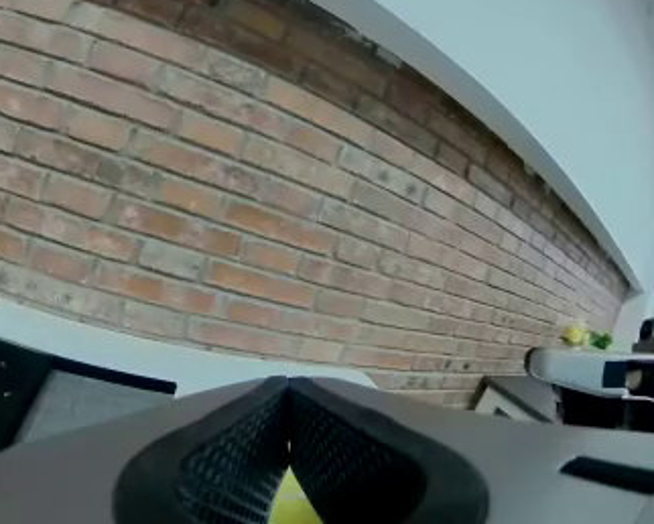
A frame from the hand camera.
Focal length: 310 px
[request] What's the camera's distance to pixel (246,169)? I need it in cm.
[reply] Around 50.6 centimeters.
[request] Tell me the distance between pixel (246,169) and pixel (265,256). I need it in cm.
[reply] Close to 16.6 centimeters.
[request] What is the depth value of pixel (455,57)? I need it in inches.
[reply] About 19.1 inches from the camera.
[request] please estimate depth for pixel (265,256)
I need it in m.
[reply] It's about 0.566 meters away.
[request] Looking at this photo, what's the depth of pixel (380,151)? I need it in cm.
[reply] Estimated at 62.0 centimeters.
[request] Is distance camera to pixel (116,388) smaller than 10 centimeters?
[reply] no
